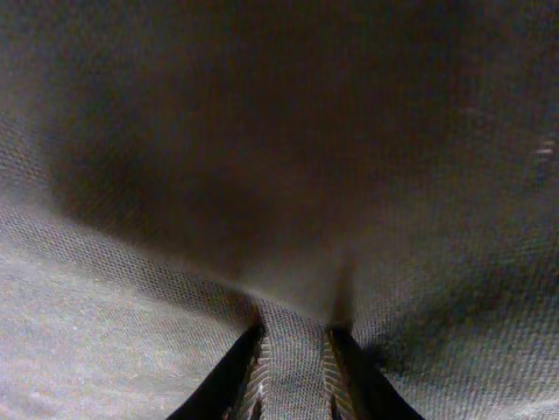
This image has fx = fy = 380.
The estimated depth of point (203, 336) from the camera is 10 centimeters.
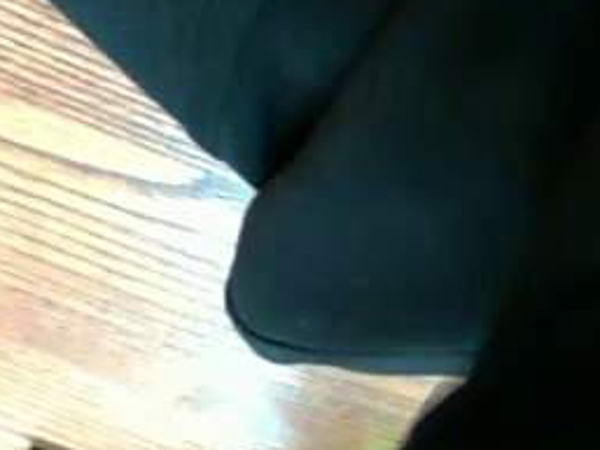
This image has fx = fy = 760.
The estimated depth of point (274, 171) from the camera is 13 centimeters.
